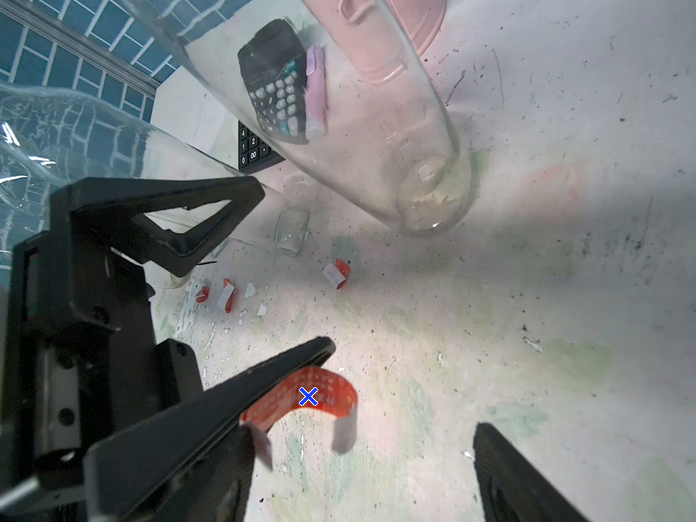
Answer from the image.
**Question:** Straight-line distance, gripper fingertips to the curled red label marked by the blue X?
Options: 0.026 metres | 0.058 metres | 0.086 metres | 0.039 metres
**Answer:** 0.026 metres

